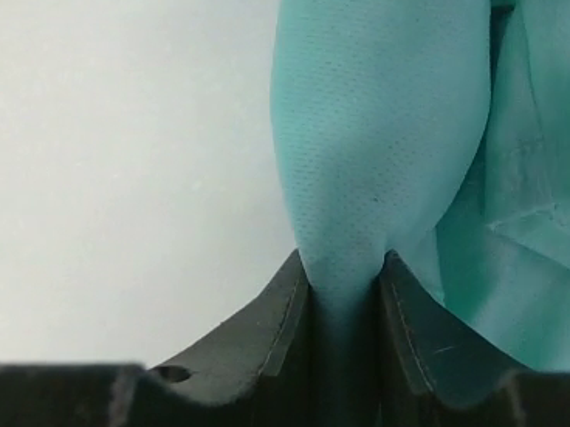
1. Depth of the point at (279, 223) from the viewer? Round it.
17 cm
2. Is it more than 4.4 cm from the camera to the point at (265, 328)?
yes
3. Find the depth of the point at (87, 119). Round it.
17 cm
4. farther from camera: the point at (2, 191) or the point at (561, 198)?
the point at (2, 191)
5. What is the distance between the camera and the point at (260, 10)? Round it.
16 cm
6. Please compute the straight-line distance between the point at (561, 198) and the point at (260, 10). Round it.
9 cm
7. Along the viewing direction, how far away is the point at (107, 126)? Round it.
17 cm
